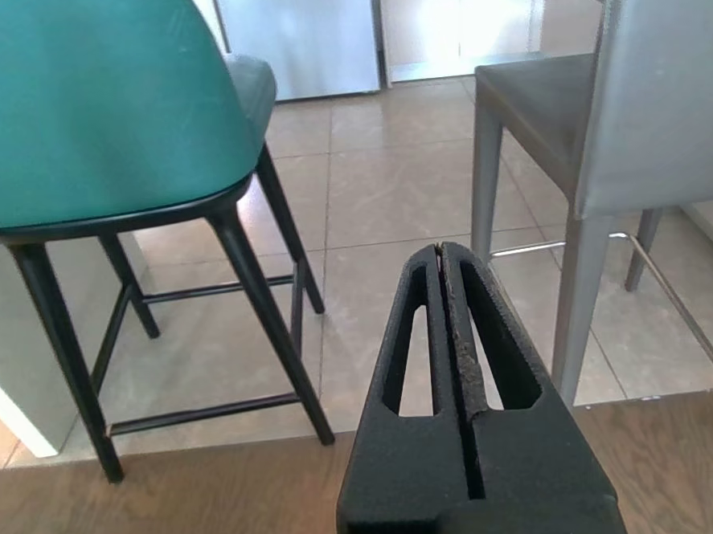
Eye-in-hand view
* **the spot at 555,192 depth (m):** 1.59
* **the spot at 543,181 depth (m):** 1.65
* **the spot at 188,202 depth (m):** 0.66
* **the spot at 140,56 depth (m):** 0.52
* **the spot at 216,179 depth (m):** 0.65
